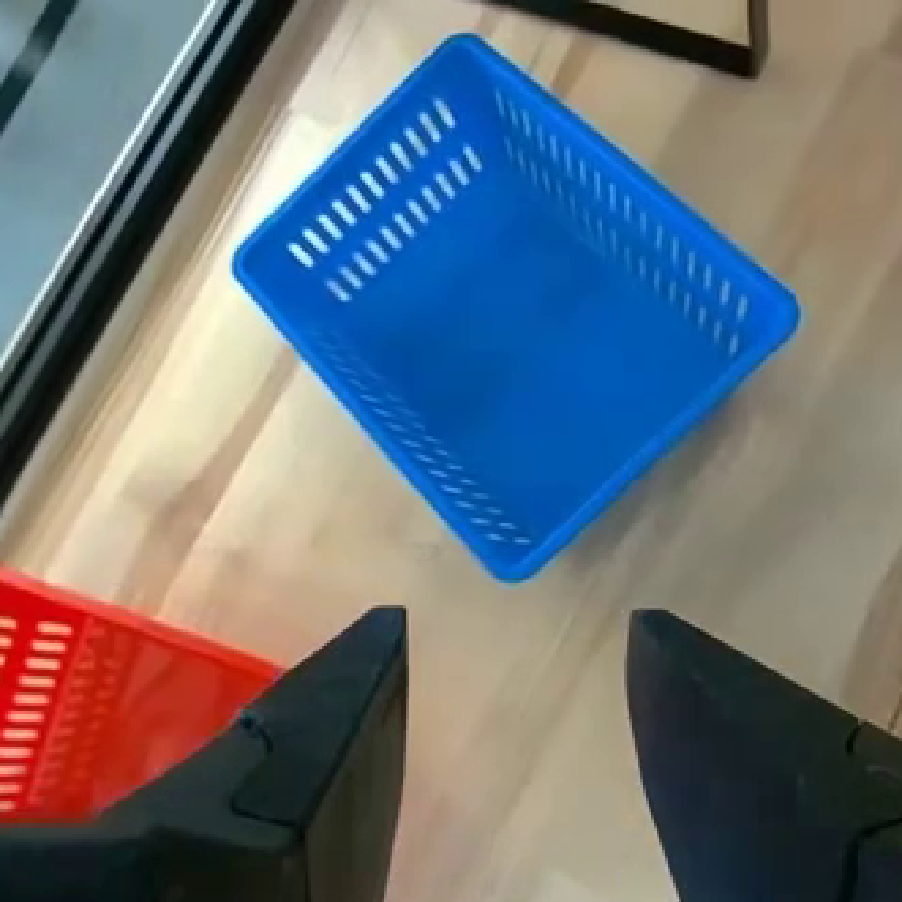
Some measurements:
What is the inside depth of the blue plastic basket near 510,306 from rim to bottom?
about 55 mm
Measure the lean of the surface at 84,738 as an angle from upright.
about 83 deg
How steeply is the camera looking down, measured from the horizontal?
about 67 deg
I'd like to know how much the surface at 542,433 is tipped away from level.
about 3 deg
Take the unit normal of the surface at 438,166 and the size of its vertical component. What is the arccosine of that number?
about 81 deg
